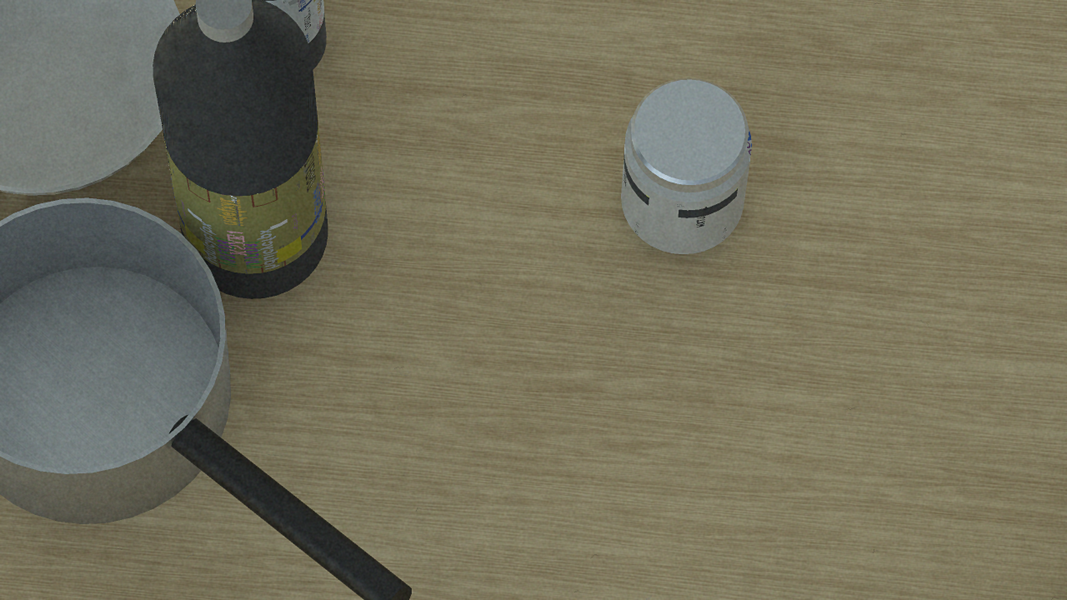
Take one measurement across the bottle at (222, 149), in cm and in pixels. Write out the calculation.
Actual span ≈ 8.6 cm
Edge pixels: (166, 155), (319, 140)
Span in the image = √((319 − 166)² + (155 − 140)²) = 154 px
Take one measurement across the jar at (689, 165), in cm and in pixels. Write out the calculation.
Actual span ≈ 7.3 cm
Edge pixels: (624, 159), (748, 172)
Span in the image = √((748 − 624)² + (172 − 159)²) = 125 px
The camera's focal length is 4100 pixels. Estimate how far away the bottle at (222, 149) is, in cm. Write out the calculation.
Depth = focal length × actual span ÷ span in the image = 4100 × 8.6 ÷ 154 = 229.0 cm
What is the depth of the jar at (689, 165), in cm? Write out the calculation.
Depth = focal length × actual span ÷ span in the image = 4100 × 7.3 ÷ 125 = 239.4 cm
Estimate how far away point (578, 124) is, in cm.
250.4
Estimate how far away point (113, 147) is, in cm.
248.1
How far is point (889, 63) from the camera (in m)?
2.522
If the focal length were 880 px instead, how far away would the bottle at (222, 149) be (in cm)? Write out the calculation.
Depth = focal length × actual span ÷ span in the image = 880 × 8.6 ÷ 154 = 49.1 cm
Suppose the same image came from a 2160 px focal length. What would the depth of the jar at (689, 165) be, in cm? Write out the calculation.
Depth = focal length × actual span ÷ span in the image = 2160 × 7.3 ÷ 125 = 126.1 cm
